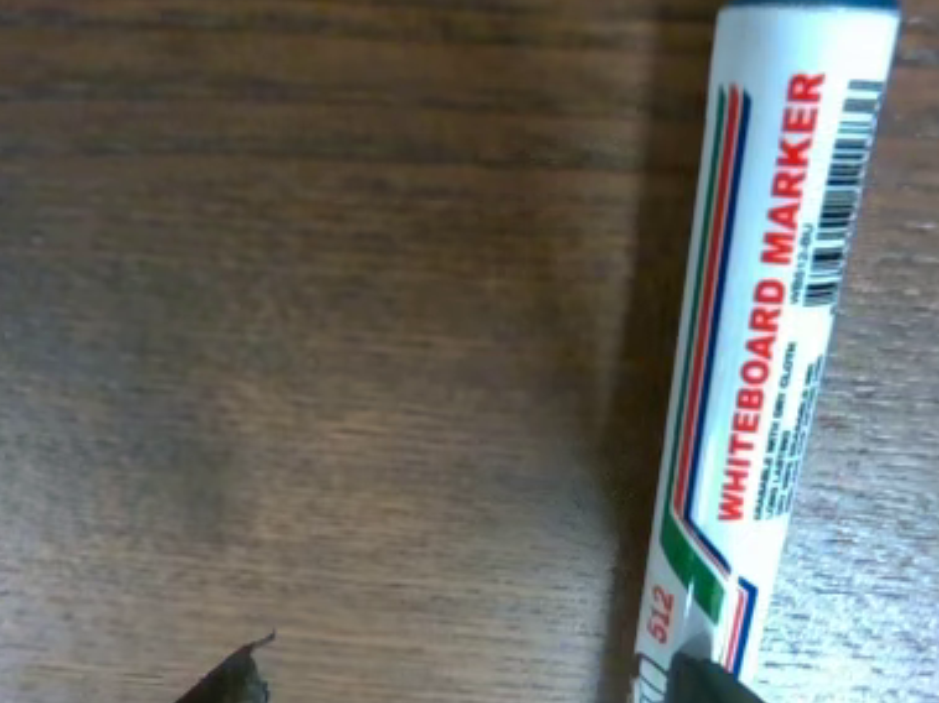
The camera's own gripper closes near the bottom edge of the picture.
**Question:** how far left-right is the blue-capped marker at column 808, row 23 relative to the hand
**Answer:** right by 30 millimetres

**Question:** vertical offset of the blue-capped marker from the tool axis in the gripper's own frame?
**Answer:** up by 72 millimetres

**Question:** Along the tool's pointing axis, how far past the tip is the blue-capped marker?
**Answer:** 7 millimetres

